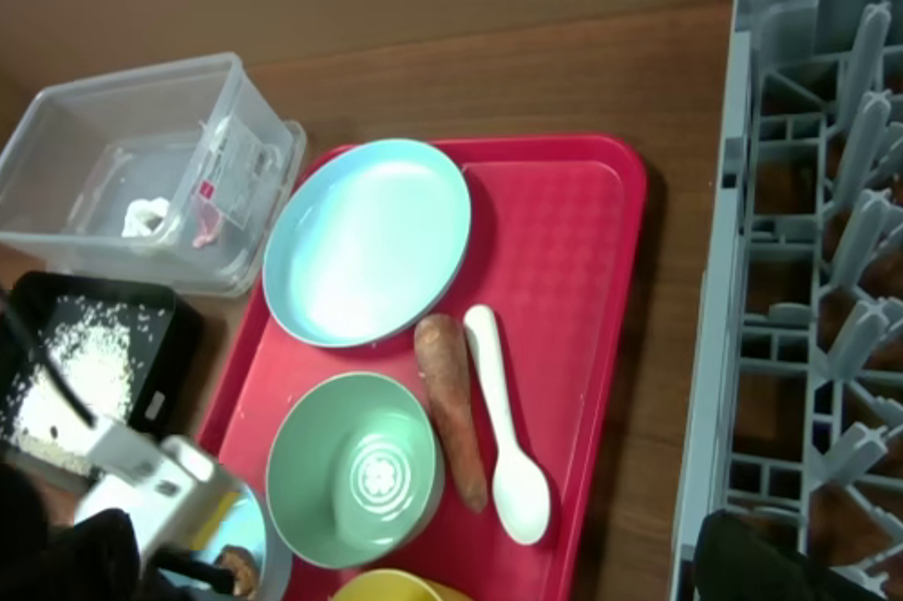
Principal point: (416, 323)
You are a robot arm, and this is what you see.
Q1. Give me the signed offset of the carrot from the camera along each of the axes x right, y forward, z up, in centimeters.
A1. (1.6, 38.2, -0.8)

